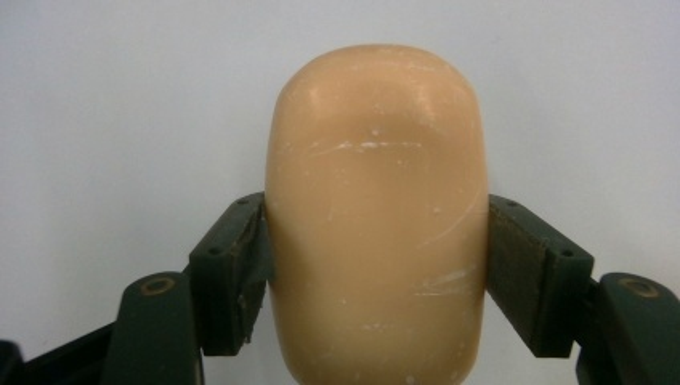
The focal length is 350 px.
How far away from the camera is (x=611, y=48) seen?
178 mm

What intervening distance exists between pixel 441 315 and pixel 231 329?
4.8 centimetres

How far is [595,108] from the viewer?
6.72 inches

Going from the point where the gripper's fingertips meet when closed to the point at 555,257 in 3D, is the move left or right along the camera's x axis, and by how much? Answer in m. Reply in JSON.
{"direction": "right", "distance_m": 0.033}

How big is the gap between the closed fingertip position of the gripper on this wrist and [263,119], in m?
0.073

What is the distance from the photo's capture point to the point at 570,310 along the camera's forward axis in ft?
0.226

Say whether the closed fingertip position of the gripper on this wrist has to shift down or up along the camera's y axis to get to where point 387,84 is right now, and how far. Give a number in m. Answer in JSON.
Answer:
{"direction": "up", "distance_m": 0.031}

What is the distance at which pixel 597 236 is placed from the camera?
0.158 metres

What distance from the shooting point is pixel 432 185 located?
8.1 centimetres

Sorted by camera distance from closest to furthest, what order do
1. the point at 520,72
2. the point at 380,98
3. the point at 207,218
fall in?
the point at 380,98
the point at 207,218
the point at 520,72

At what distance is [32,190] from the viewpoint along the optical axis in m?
0.144

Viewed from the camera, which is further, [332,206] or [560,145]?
[560,145]

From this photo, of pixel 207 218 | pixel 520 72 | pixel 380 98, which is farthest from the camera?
pixel 520 72

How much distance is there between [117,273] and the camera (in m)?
0.140

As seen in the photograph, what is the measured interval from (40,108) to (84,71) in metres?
0.024

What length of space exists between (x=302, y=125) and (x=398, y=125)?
0.022 m

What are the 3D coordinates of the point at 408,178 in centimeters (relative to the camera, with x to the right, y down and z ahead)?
(1.6, -0.3, 8.1)

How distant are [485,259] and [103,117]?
0.162 metres

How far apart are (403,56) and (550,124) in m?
0.120

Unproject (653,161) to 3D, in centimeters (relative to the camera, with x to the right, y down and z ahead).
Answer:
(15.2, -1.5, 16.7)

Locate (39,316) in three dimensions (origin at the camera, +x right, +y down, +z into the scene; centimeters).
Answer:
(-11.7, 4.9, 13.5)

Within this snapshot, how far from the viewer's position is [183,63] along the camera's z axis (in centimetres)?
15.9

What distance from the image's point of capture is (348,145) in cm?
8.0

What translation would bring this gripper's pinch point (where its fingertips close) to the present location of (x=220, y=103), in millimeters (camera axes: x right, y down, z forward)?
(-62, -46, 44)

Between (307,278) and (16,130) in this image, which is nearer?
(307,278)

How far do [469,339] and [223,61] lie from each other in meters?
0.149

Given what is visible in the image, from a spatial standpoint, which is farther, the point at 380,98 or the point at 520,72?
the point at 520,72
